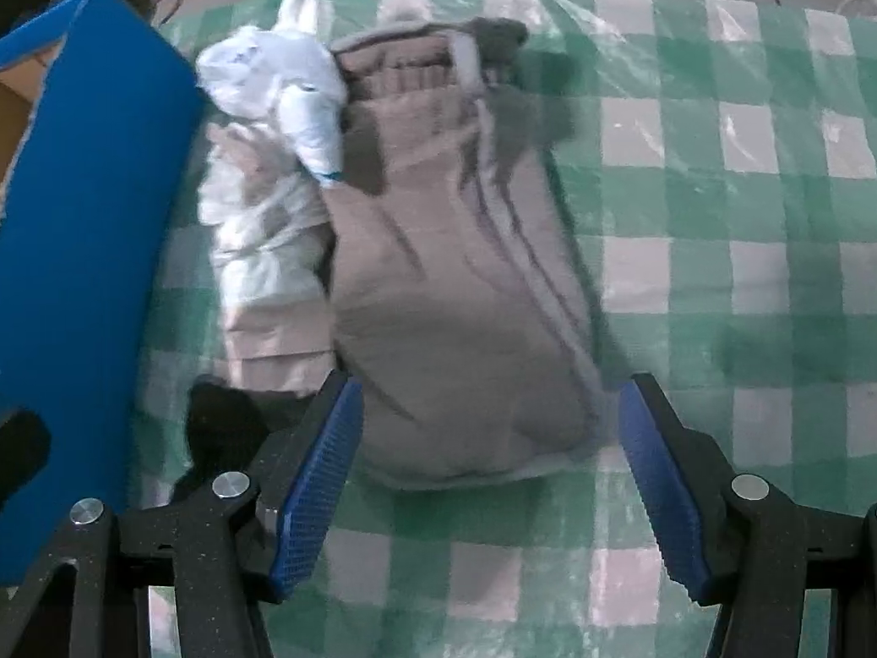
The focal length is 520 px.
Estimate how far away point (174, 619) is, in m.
0.19
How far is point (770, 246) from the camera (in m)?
0.22
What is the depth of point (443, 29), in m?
0.19
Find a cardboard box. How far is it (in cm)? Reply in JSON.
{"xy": [68, 127], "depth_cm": 18.6}
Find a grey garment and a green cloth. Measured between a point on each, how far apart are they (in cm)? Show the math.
Grey garment: at (462, 326), depth ≈ 20.3 cm
Green cloth: at (852, 238), depth ≈ 21.4 cm
Offset across the image ≈ 19.4 cm
Depth offset = 21.4 - 20.3 = 1.1 cm
Total distance = √(offset across the image² + depth offset²) = √(19.4² + 1.1²) = 19.4 cm
